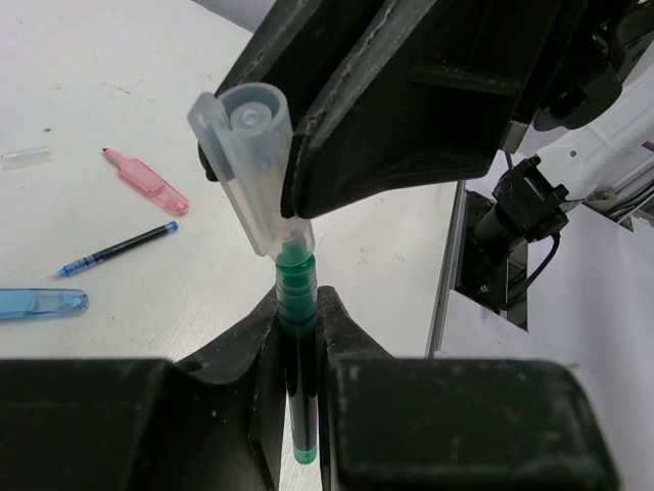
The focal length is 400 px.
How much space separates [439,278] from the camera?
0.51 m

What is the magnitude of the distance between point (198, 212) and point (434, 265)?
30.0 cm

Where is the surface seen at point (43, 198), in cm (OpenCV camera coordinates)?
(-27.0, -4.9, 38.8)

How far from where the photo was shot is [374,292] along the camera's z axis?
0.46 metres

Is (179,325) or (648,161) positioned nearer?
(179,325)

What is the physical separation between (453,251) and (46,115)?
1.706ft

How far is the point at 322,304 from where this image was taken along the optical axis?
0.12m

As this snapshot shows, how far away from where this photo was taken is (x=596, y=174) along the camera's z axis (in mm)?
417

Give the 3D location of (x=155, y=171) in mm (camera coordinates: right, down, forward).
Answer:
(-185, -88, 453)

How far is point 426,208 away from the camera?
0.58 meters

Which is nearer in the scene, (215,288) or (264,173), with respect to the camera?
(264,173)

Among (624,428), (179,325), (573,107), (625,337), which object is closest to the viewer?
(573,107)

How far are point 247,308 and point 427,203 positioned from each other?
322mm

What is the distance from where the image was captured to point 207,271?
40.6 cm

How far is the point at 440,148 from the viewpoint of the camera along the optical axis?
0.340 feet

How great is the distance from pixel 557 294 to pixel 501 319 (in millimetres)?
134

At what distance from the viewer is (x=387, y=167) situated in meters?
0.09
